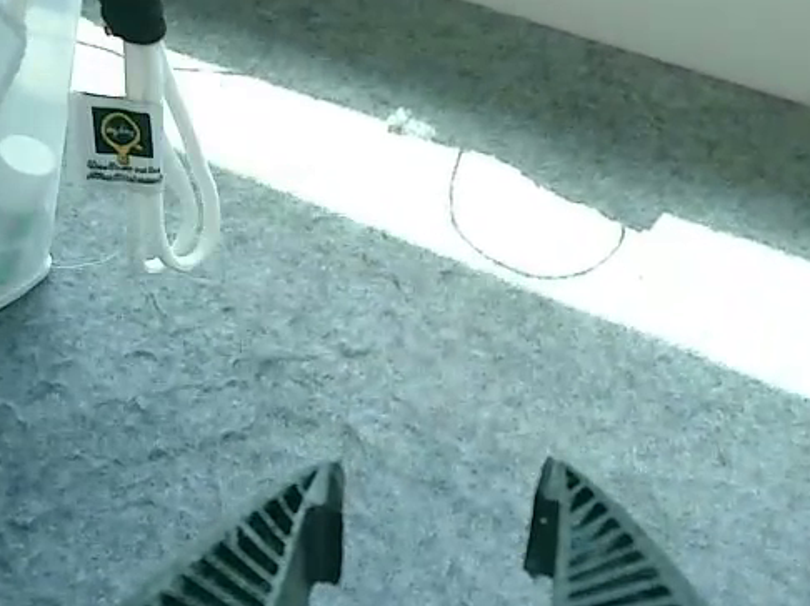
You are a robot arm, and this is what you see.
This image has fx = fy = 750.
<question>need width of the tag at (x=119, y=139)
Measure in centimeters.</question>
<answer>2.5 centimeters.</answer>
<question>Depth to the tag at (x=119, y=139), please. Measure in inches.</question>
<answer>9.0 inches.</answer>
